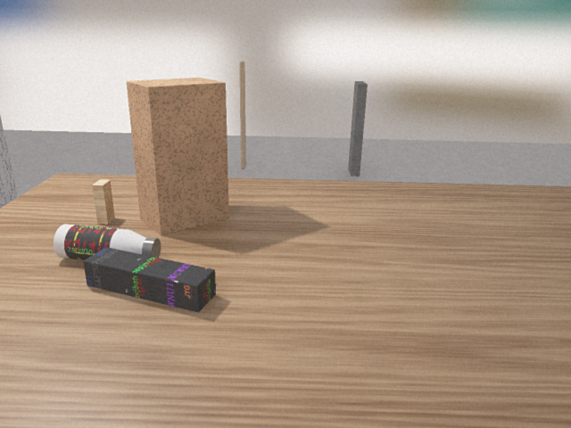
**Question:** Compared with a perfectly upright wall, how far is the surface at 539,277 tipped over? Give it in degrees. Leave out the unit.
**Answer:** 90

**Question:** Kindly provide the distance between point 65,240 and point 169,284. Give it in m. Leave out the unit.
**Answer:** 0.183

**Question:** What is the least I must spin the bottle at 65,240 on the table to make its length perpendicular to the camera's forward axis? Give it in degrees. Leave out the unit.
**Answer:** 9

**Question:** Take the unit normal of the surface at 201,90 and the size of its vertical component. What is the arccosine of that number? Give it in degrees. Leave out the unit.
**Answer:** 90

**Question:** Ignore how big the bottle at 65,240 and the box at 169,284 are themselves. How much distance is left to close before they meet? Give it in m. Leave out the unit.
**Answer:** 0.005

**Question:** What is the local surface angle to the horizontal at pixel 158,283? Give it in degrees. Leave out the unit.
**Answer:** 90

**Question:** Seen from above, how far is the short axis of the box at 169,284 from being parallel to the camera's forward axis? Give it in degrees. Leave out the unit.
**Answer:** 20

